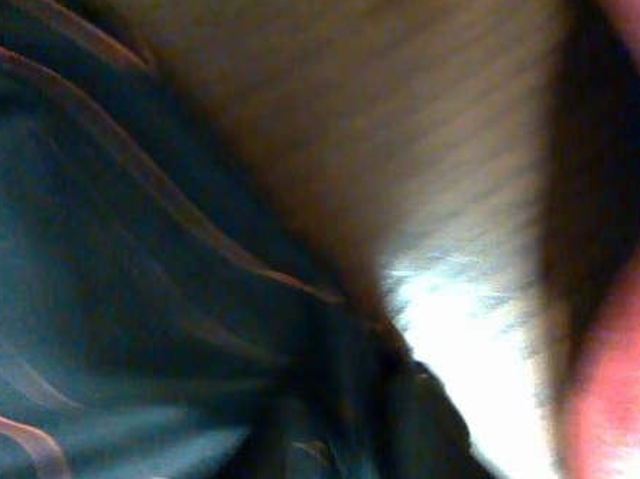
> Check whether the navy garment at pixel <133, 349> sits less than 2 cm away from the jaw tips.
no
